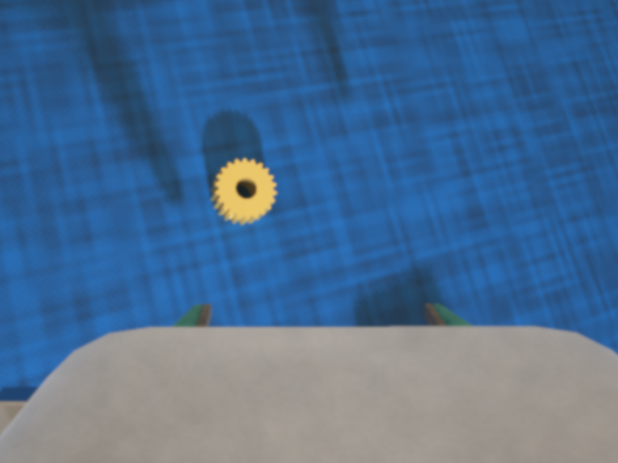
### Compute the depth of the gear seen at (246, 179) in camera coordinates. (in inches) Spell it out.
Seven inches.

### What's the range from the camera to the spot at pixel (558, 284), in inches? Spell it out.
Nine inches.

### Would you say the spot at pixel (595, 258) is behind the spot at pixel (342, 205), depth-wise, from the camera's view? Answer yes or no.
Yes.

